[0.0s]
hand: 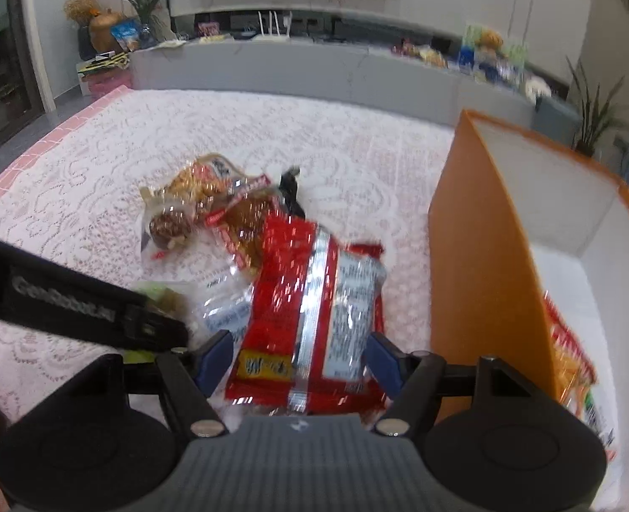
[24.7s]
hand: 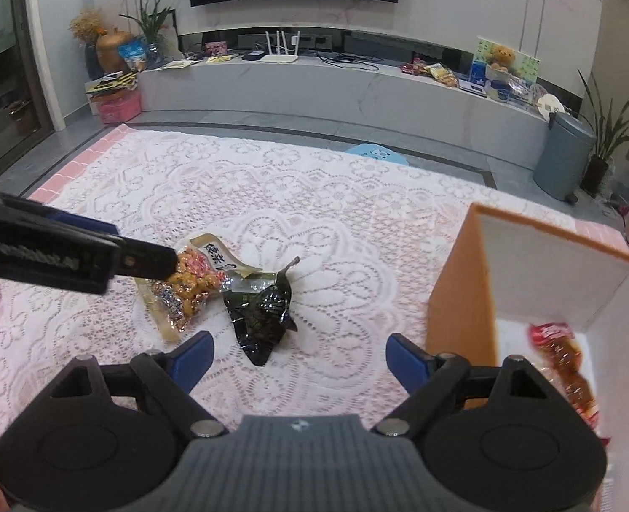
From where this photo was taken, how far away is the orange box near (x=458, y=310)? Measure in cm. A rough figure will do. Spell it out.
Twenty centimetres.

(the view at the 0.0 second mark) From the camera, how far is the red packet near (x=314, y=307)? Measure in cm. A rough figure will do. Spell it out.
Seventeen centimetres.

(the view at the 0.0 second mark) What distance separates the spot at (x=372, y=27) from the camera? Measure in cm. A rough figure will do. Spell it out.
One hundred forty-eight centimetres.

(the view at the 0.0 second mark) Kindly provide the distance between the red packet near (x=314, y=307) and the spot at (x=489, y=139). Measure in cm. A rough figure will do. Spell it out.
Twenty-one centimetres.

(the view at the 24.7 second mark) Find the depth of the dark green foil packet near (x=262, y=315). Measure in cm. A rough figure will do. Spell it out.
Twenty-five centimetres.

